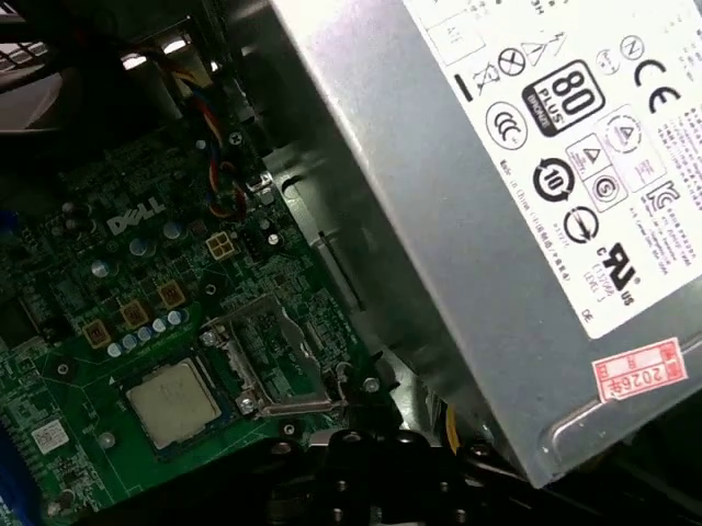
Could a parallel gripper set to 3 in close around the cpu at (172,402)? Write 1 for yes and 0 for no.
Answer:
1
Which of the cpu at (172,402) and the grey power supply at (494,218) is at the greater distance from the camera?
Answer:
cpu
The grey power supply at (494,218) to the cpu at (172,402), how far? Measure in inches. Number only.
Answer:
6.9
